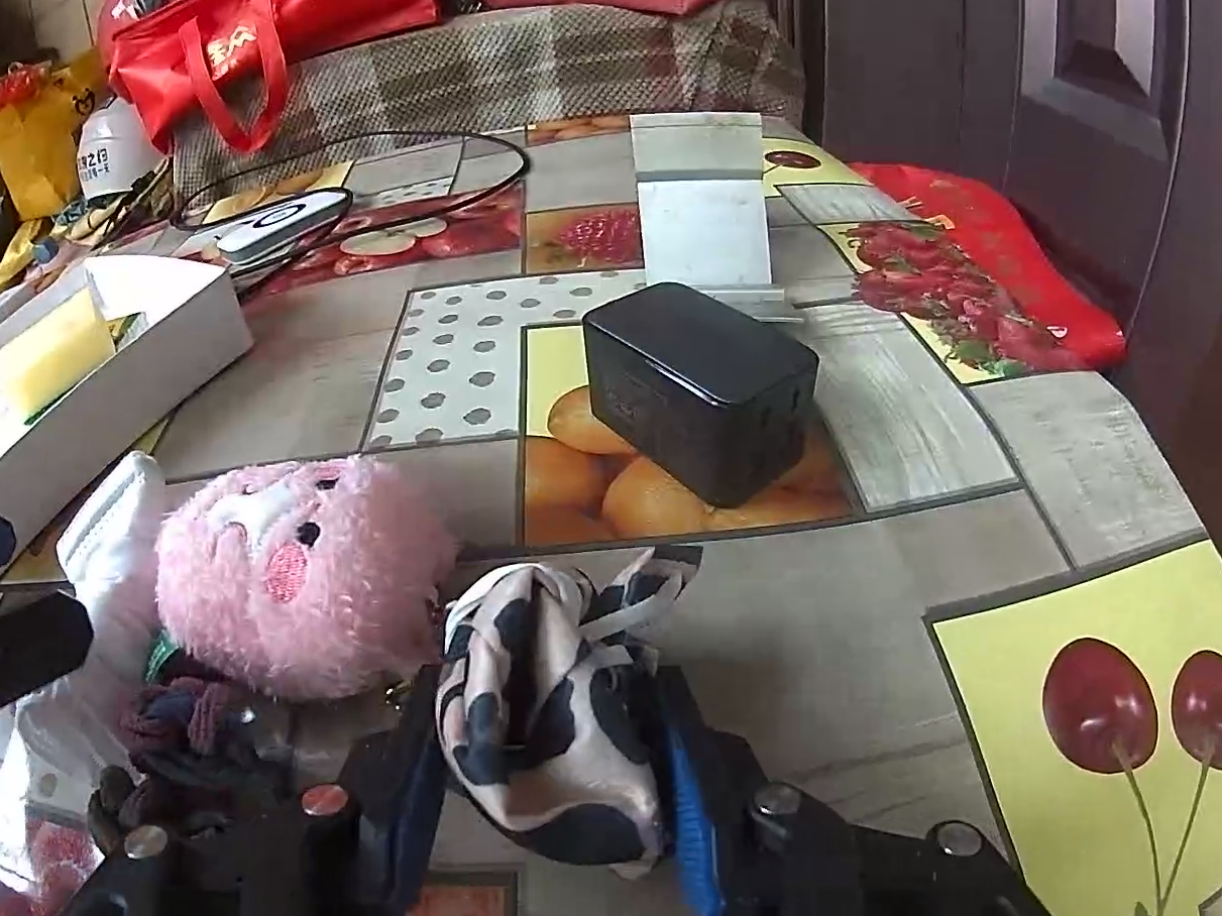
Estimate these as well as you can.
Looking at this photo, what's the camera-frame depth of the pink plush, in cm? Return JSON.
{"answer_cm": 11.9}
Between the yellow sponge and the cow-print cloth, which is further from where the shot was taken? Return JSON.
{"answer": "yellow sponge"}
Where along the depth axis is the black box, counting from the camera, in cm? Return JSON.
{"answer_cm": 15.0}
